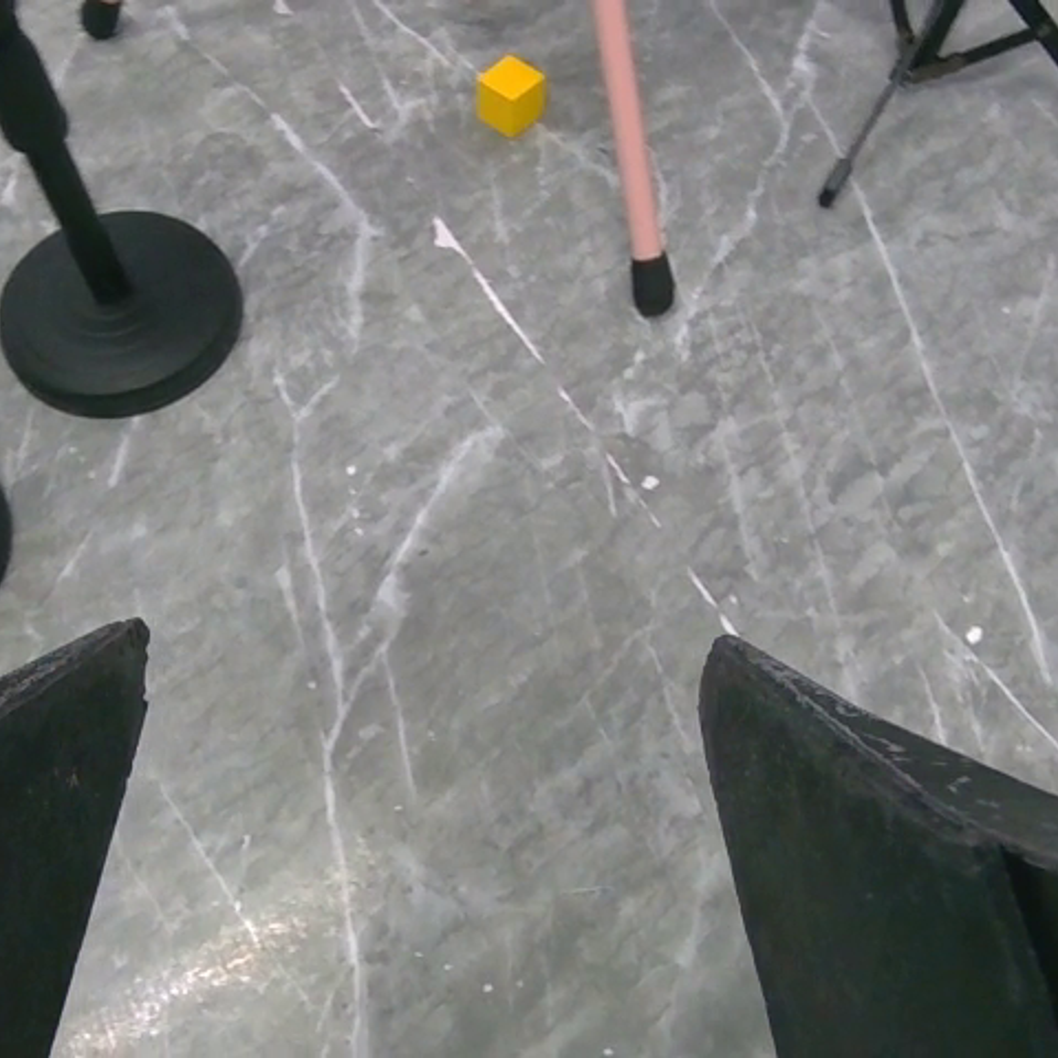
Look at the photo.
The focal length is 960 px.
**Question:** What's the distance from my viewpoint to the yellow cube?
A) 17.8 cm
B) 29.1 cm
C) 47.7 cm
**Answer:** C

**Question:** how wide the yellow cube is?
A) 2.0 cm
B) 11.2 cm
C) 6.3 cm
D) 3.6 cm
**Answer:** D

